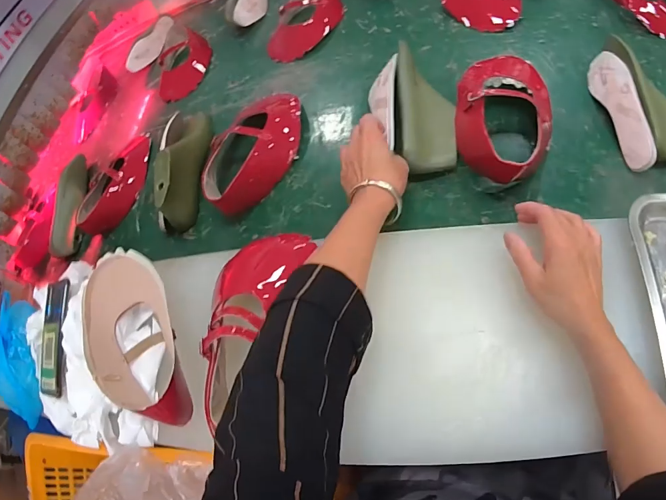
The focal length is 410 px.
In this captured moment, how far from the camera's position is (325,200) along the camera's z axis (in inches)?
22.40

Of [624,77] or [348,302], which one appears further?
[624,77]

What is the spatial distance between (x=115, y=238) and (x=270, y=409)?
0.63 m

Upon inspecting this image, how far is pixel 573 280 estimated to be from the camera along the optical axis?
0.32 meters

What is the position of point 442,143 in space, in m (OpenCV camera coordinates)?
(0.137, -0.141, 0.511)

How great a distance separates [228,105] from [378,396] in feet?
1.99

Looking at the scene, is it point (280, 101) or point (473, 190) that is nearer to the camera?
point (473, 190)

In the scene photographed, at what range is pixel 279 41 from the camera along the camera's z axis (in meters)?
0.77

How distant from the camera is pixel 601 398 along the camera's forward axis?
0.28m

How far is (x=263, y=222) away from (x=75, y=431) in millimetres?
435

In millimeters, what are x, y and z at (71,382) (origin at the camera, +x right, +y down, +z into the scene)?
(-389, 168, 483)

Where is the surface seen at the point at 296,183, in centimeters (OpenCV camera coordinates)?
(-5.6, -9.8, 60.4)

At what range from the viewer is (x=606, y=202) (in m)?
0.44

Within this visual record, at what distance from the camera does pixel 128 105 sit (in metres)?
0.94

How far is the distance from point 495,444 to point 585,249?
210 mm

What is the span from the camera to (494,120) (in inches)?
21.35

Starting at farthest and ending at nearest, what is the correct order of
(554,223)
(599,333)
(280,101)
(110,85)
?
(110,85) > (280,101) > (554,223) > (599,333)

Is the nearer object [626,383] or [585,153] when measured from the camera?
[626,383]

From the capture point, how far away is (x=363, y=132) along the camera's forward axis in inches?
18.06

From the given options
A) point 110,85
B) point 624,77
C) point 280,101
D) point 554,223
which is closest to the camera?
point 554,223

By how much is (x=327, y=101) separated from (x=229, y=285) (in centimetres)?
35.1

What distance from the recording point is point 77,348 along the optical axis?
47.4 centimetres

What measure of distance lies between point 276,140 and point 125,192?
34.8 centimetres
